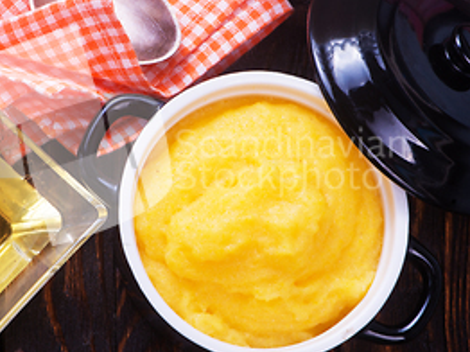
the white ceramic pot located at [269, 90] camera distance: 34cm
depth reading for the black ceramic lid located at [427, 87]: 31cm
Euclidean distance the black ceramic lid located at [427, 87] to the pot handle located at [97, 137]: 12cm
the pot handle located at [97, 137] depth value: 33cm
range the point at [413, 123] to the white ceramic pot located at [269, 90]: 6cm
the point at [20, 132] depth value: 35cm
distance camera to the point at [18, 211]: 35cm
